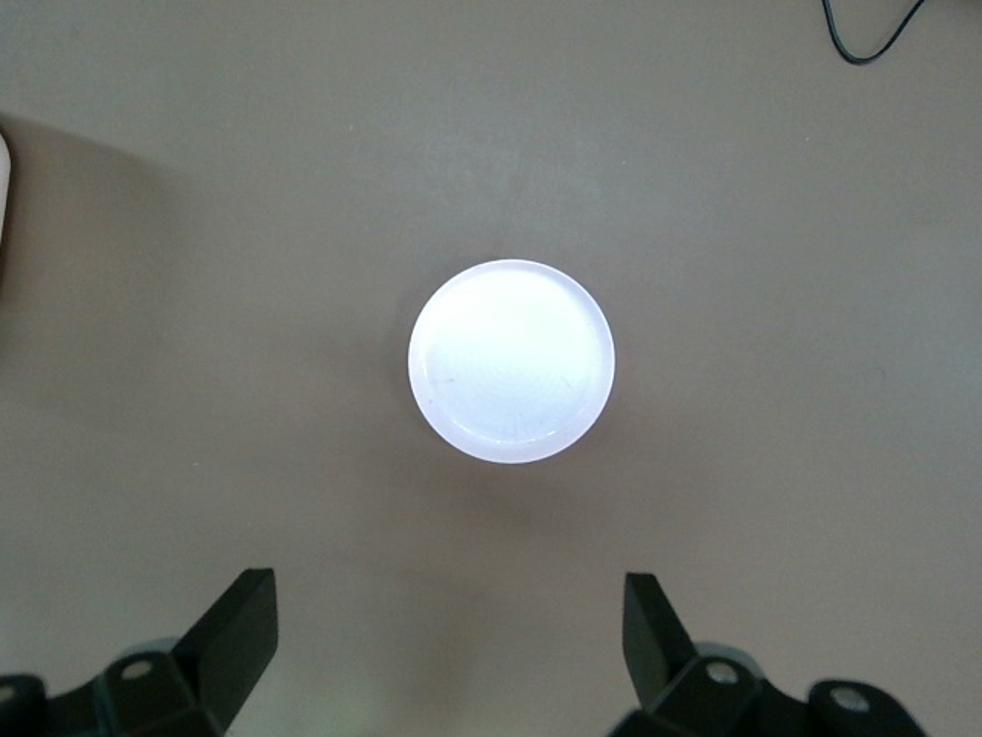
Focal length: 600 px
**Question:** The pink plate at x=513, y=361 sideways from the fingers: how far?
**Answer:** right: 0.031 m

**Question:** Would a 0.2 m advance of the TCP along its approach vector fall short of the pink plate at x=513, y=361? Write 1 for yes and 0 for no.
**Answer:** 1

